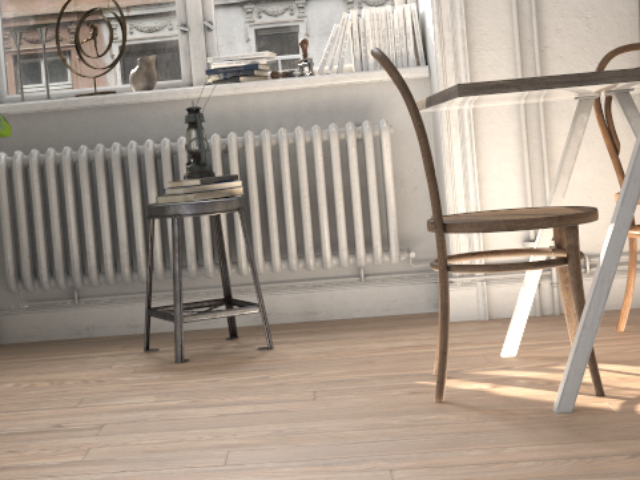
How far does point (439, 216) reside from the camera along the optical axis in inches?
119

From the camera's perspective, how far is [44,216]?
4.45 m

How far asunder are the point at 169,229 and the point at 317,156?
0.62 meters

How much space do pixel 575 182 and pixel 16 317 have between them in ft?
7.16

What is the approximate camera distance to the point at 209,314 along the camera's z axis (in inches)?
155

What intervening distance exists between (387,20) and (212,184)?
1035 mm

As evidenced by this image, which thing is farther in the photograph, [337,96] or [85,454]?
[337,96]

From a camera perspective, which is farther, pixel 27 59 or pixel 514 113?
pixel 27 59

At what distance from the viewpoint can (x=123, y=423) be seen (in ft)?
9.94

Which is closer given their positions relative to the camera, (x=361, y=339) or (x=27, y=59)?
(x=361, y=339)

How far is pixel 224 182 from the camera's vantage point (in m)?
4.04

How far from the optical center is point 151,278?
4.16m

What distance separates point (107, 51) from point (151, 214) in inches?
35.4

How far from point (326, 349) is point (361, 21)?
1345mm

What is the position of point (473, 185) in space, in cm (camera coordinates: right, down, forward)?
(54, -20, 429)

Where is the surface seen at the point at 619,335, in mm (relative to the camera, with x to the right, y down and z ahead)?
(931, 297, 3806)

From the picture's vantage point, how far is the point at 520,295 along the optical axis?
3.57 meters

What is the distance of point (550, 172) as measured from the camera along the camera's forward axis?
14.2ft

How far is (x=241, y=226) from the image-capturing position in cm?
400

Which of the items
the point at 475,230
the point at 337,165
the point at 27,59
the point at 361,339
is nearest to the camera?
the point at 475,230

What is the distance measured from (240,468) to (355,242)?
1.98m

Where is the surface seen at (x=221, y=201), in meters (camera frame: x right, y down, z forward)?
(-0.33, -0.13, 3.94)

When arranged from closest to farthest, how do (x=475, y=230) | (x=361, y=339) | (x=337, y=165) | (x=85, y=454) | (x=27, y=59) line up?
1. (x=85, y=454)
2. (x=475, y=230)
3. (x=361, y=339)
4. (x=337, y=165)
5. (x=27, y=59)
